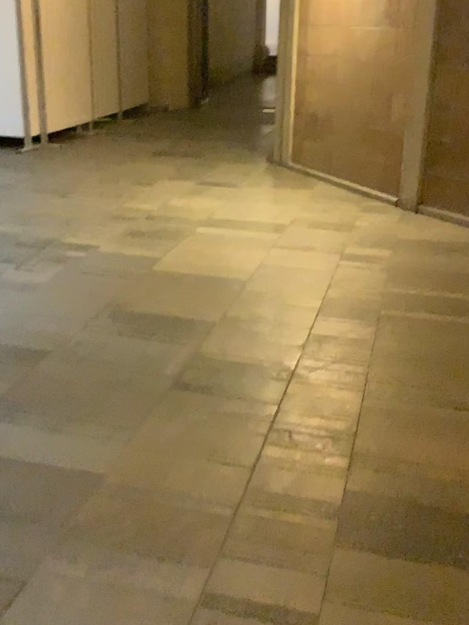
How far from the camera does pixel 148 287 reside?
4.20 m

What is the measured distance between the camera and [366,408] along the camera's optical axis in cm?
303

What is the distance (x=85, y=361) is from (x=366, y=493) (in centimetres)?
139

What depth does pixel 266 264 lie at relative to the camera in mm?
4616

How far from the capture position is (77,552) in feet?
7.18

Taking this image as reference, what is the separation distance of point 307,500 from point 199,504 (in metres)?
0.33

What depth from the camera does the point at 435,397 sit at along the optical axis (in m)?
3.14

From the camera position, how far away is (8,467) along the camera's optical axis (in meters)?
2.57

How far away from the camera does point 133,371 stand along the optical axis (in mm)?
3266

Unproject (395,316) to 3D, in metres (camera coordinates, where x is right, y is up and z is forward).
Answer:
(0.80, -0.02, 3.92)

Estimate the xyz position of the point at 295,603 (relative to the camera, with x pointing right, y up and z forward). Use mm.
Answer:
(155, -740, 2034)

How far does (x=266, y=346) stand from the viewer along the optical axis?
355 cm

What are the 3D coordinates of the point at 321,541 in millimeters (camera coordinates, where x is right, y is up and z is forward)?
(247, -651, 2273)

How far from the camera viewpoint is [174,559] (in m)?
2.18
